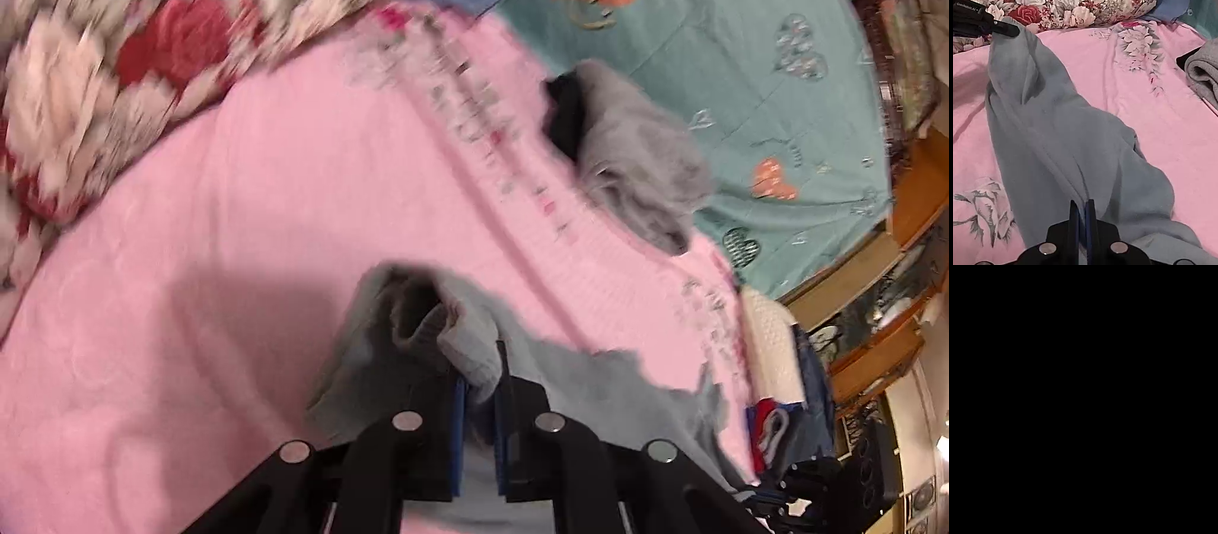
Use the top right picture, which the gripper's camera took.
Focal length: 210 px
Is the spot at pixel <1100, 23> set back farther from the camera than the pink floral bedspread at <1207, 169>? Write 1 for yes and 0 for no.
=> 1
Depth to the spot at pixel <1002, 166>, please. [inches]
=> 9.0 inches
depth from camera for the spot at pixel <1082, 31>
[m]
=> 0.519 metres
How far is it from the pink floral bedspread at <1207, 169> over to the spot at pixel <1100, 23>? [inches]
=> 19.1 inches
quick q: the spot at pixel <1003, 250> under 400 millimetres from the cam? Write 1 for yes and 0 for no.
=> 1
